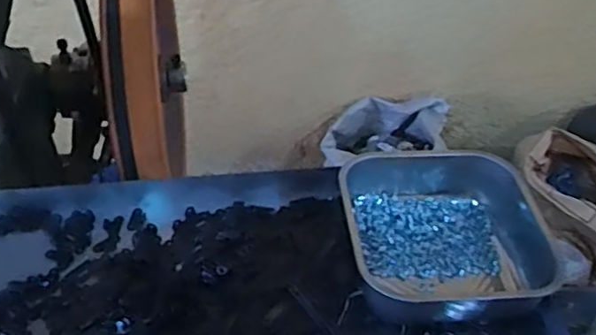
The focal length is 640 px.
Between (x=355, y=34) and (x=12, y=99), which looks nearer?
(x=12, y=99)

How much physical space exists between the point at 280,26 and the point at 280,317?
1.005 metres

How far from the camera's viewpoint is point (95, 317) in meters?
0.572

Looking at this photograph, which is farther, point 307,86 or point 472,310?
point 307,86

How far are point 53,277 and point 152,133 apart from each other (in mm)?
181

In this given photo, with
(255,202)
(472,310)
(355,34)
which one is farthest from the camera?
(355,34)

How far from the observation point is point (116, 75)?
0.654 meters

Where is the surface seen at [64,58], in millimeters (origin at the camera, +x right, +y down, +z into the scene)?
(-299, -139, 808)

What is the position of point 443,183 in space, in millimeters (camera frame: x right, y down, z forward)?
(153, 17, 683)

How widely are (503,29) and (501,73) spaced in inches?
4.84

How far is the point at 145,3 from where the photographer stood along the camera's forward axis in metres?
0.685

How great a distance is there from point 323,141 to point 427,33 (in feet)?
1.186

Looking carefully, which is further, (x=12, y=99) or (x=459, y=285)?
(x=12, y=99)

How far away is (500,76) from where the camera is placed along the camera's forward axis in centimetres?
163.3

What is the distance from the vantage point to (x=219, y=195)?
2.246 feet

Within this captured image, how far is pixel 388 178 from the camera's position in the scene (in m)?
0.674

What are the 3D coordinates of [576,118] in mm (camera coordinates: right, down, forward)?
(736, -129, 1729)

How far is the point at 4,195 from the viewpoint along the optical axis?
0.676 meters

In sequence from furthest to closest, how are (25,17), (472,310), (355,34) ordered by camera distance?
(355,34)
(25,17)
(472,310)

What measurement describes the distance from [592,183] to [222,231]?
1238 mm

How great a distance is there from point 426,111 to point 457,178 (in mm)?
967

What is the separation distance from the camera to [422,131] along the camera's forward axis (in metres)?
1.617

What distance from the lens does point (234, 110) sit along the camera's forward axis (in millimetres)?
1606
